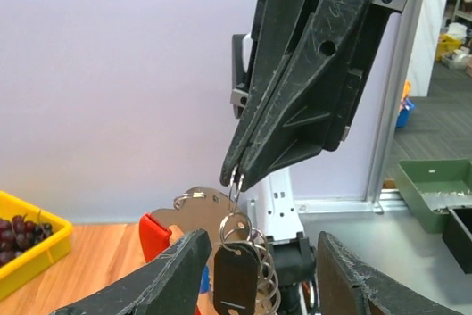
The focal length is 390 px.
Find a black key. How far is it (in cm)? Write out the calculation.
Position in the image: (236, 261)
Endpoints: (213, 280), (256, 283)
Size in pixels = √((256 − 213)² + (283 − 280)²) = 43 px
True size ≈ 2.1 cm
Depth = focal length × true size ÷ size in pixels = 390 × 2.1 ÷ 43 = 19.0 cm
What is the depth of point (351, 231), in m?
0.83
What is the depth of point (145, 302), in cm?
8.0
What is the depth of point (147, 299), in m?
0.08
